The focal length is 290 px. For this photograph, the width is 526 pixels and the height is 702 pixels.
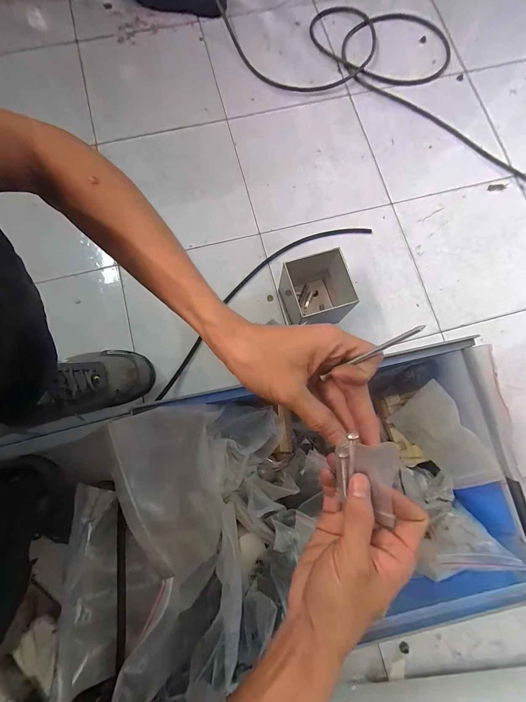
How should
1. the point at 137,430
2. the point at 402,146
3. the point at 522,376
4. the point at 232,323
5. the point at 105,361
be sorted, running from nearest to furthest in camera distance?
the point at 232,323
the point at 137,430
the point at 105,361
the point at 522,376
the point at 402,146

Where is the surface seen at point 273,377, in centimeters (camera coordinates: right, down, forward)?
(0.8, 2.0, 21.6)

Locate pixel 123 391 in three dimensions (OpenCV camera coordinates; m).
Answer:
(-0.247, 0.072, 0.515)

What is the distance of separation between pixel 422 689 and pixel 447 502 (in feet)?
1.018

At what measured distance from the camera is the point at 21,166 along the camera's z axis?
21.8cm

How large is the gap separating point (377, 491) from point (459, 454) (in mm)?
284

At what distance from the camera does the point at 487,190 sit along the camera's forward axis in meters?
0.673

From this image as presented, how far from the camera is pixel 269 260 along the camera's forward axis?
2.010 feet

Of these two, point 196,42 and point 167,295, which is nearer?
point 167,295

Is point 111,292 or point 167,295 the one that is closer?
point 167,295

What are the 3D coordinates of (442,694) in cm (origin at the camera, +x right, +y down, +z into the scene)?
(27.7, 52.9, 44.9)

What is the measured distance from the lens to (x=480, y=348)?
37.9 cm

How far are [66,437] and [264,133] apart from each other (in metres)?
0.820

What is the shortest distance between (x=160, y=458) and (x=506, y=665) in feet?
2.206

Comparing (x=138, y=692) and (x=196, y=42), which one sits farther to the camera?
(x=196, y=42)

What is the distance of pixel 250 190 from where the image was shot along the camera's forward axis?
0.663 metres

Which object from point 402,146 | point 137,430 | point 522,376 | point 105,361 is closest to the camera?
point 137,430

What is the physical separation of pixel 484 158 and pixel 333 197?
1.280ft

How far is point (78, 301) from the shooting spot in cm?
60.2

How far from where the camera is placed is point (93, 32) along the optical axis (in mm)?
749

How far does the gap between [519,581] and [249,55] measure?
1164 millimetres

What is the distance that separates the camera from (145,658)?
280 mm

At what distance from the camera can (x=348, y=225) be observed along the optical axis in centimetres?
63.9
